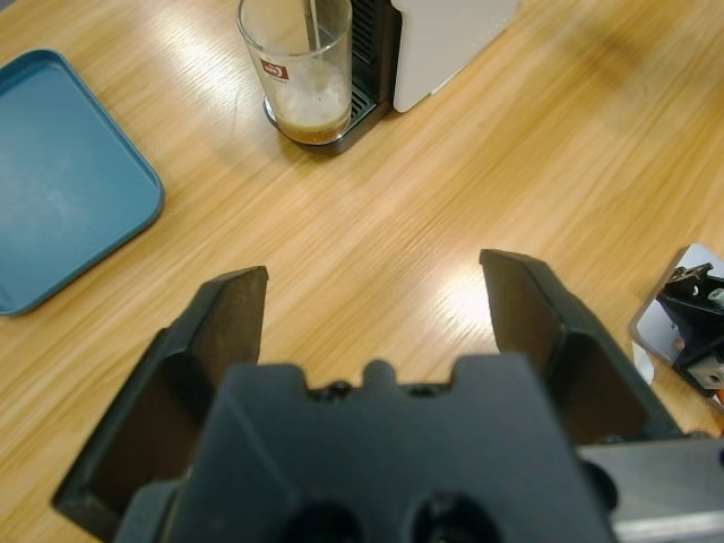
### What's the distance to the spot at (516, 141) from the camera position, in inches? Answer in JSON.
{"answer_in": 12.5}

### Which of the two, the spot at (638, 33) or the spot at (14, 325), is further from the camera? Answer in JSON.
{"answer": "spot at (638, 33)"}

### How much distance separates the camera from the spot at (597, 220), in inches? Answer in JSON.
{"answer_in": 11.8}

